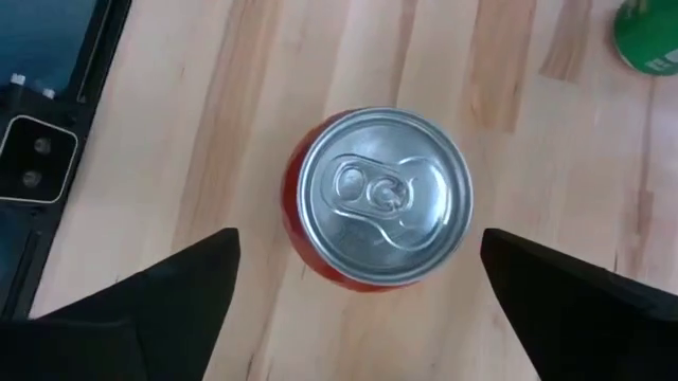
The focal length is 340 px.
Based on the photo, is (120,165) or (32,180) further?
(120,165)

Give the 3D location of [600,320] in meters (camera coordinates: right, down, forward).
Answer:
(0.051, 0.026, 0.066)

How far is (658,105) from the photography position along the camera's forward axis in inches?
9.99

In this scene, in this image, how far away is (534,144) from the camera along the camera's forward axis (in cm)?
24.2

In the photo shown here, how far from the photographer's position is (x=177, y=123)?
221 mm

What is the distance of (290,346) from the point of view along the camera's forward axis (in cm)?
21.4

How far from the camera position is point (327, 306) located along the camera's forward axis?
21.8 cm

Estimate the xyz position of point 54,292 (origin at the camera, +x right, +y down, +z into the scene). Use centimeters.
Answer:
(-16.9, 6.3, 20.4)

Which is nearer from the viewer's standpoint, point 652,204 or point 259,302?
point 259,302

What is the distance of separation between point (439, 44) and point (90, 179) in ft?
0.811

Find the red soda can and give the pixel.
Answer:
[379, 201]

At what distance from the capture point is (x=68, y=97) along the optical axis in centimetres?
21.0

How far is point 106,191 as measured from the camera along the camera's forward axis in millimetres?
212

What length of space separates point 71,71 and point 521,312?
0.272m

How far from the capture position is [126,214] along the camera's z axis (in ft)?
0.696

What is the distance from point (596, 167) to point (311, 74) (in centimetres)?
21.3

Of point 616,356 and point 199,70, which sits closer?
point 616,356

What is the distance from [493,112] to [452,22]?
7.1 cm
